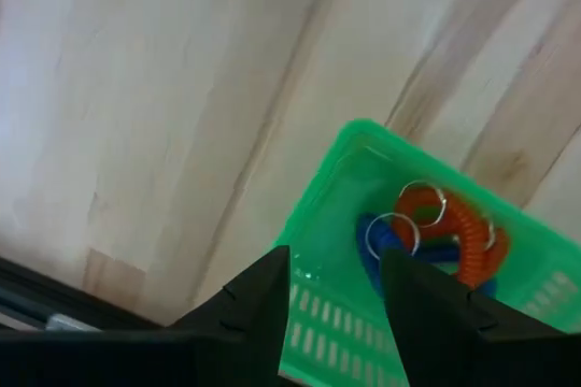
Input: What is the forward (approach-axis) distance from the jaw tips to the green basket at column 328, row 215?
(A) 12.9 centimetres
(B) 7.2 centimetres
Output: B
